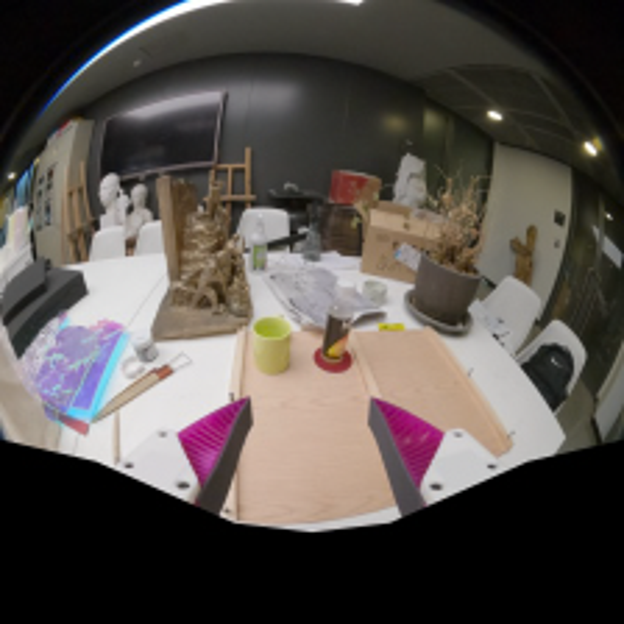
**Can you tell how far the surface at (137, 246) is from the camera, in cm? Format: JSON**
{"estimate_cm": 126.6}

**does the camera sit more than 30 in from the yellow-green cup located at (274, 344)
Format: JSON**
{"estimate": false}

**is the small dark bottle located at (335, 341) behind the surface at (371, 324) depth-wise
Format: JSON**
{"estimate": false}

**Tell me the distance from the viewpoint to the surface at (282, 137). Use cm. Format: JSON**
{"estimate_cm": 195.3}

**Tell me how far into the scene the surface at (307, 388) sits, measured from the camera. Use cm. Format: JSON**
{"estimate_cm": 47.1}

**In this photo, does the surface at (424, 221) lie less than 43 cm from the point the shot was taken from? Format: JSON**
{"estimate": false}

